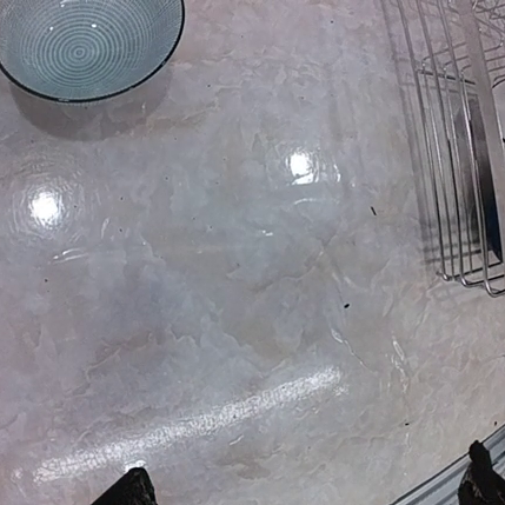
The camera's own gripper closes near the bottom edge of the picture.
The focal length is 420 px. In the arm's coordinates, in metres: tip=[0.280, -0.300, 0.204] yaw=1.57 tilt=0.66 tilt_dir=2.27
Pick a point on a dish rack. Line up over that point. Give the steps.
Dish rack: at (477, 58)
Spot straight below the gripper: (155, 350)
Offset right in the image ~ 0.208 m
Offset up in the image ~ 0.207 m
Image right, in the arm's axes = (cos(yaw), sin(yaw)) = (cos(1.57), sin(1.57)) = (0.001, 1.000)
Image up, in the arm's axes = (-sin(yaw), cos(yaw)) = (-1.000, 0.001)
Move = offset right * image right + offset up * image up = 0.208 * (0.001, 1.000) + 0.207 * (-1.000, 0.001) = (-0.207, 0.208) m
Goal = tip + move = (0.280, -0.300) + (-0.207, 0.208) = (0.073, -0.092) m
Distance to move = sqrt((-0.207)**2 + 0.208**2) = 0.293 m
Lined up to begin with (within 0.02 m)? 0.293 >= 0.02, so no
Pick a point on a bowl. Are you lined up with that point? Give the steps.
Bowl: at (77, 52)
Spot straight below the gripper: (155, 350)
Offset right in the image ~ -0.058 m
Offset up in the image ~ 0.201 m
Image right, in the arm's axes = (cos(yaw), sin(yaw)) = (cos(1.57), sin(1.57)) = (0.001, 1.000)
Image up, in the arm's axes = (-sin(yaw), cos(yaw)) = (-1.000, 0.001)
Move = offset right * image right + offset up * image up = -0.058 * (0.001, 1.000) + 0.201 * (-1.000, 0.001) = (-0.201, -0.058) m
Goal = tip + move = (0.280, -0.300) + (-0.201, -0.058) = (0.079, -0.358) m
Distance to move = sqrt((-0.201)**2 + (-0.058)**2) = 0.209 m
Lined up (within 0.02 m)? 0.209 >= 0.02, so no
